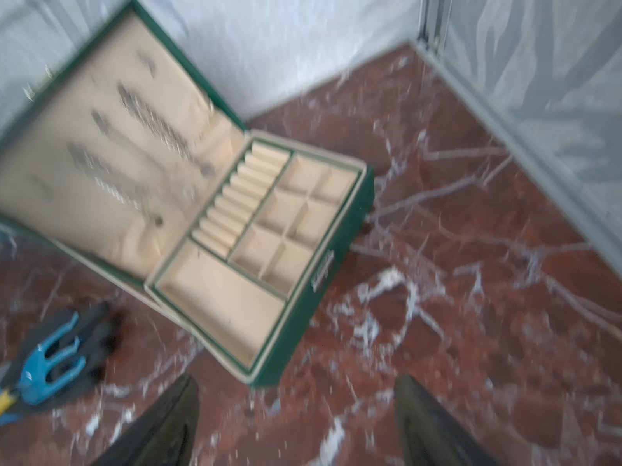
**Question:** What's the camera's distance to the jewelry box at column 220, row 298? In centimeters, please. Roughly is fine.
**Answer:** 28 cm.

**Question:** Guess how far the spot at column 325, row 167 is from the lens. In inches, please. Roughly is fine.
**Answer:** 12 in.

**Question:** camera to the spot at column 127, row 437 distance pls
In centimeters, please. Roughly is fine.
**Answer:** 6 cm.

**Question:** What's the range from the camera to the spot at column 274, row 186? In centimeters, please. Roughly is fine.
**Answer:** 31 cm.

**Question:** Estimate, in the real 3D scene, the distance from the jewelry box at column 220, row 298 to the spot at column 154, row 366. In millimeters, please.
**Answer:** 130 mm.

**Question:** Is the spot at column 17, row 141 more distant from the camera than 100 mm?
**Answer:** Yep.

